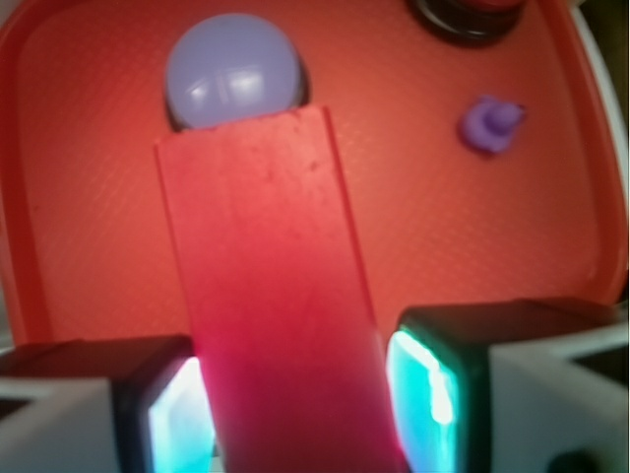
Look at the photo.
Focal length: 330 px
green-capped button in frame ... nope
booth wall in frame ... nope
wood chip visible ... nope
